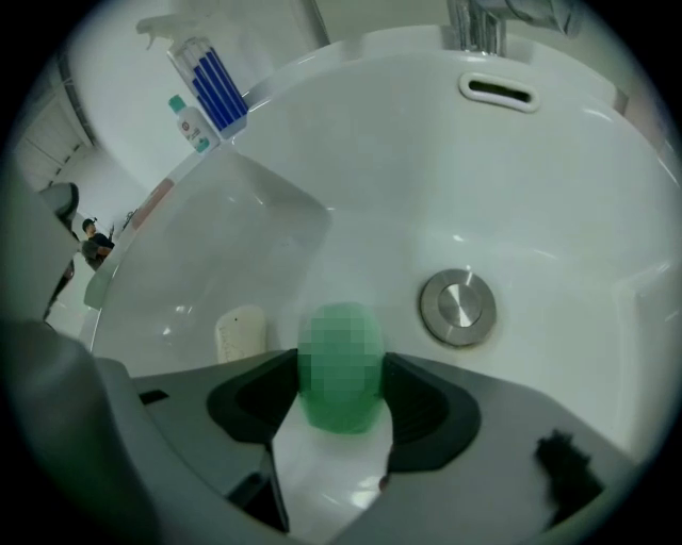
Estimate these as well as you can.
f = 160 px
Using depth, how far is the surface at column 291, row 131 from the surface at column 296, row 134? Just about 0.007m.
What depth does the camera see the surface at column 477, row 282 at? Its depth is about 0.112m.
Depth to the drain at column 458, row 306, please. It's 0.111m away.
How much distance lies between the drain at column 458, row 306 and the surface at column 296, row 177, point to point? 0.205m
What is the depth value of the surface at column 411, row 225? It's roughly 0.145m from the lens.
